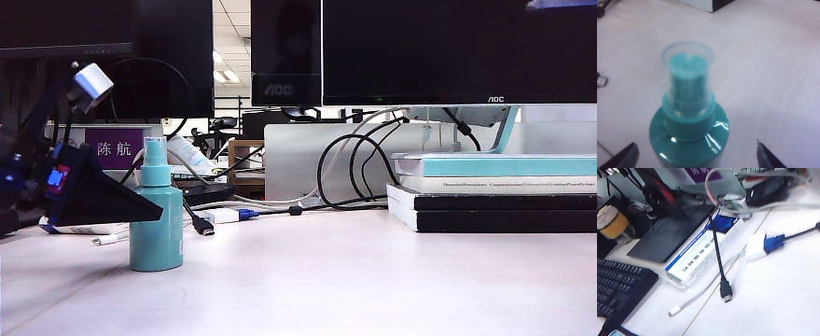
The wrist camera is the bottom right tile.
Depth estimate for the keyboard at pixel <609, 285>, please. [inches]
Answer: Roughly 31.5 in.
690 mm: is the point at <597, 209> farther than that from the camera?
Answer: yes
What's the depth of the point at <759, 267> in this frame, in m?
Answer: Looks like 0.554 m.
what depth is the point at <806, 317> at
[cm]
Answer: Looks like 41.7 cm.
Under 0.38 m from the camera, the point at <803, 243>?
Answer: no
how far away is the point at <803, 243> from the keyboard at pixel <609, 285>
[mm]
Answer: Roughly 503 mm in a straight line.
